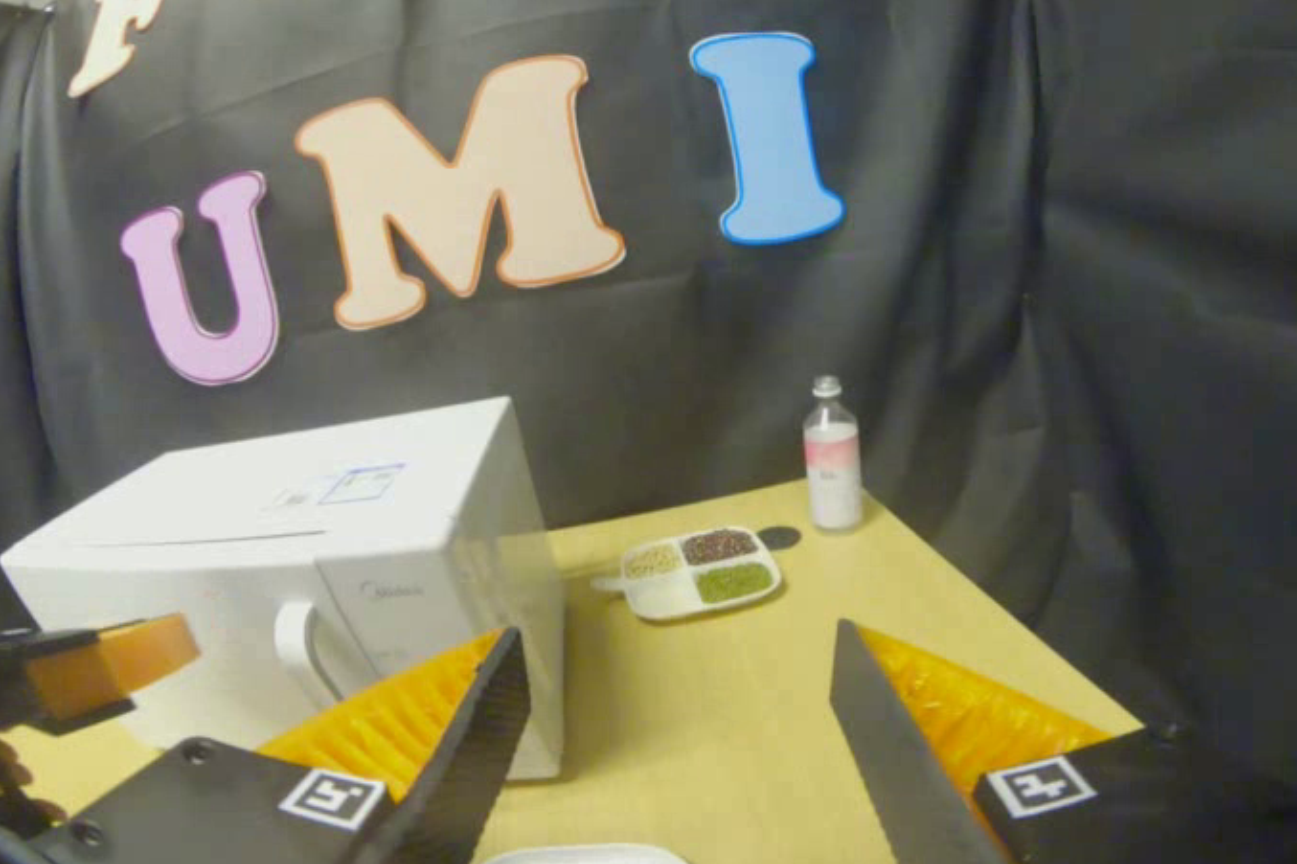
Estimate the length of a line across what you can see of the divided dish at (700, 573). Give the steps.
Physical span ~ 16.4 cm
Opposite edges: (619, 591), (775, 558)
Apparent span = sqrt((775 - 619)**2 + (591 - 558)**2) = 159 px
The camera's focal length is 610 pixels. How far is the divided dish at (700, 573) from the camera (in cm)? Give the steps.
Depth = focal length * physical span / apparent span = 610 * 16.4 / 159 = 62.9 cm
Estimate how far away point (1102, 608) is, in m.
0.701
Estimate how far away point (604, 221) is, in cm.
66.3
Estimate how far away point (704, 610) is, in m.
0.540
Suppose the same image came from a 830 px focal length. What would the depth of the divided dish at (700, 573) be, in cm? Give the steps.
Depth = focal length * physical span / apparent span = 830 * 16.4 / 159 = 85.6 cm
